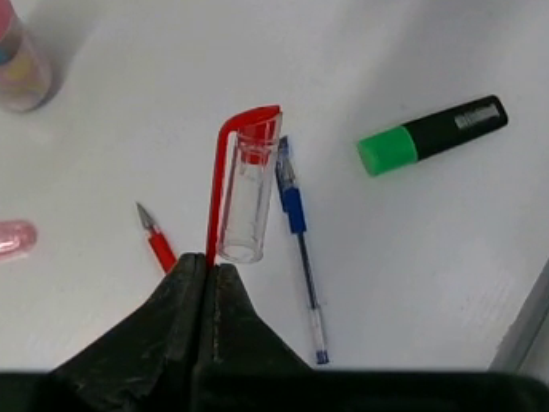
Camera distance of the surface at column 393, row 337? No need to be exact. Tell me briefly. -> 16 inches from the camera.
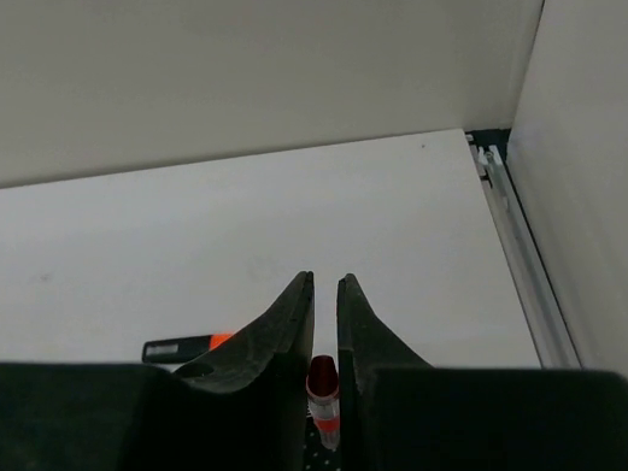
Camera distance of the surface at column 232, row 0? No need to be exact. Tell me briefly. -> 17 inches from the camera.
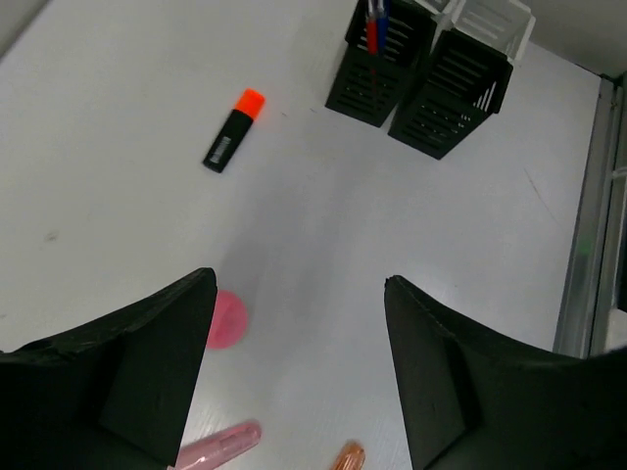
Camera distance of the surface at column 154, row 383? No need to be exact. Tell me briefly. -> 4 inches from the camera.
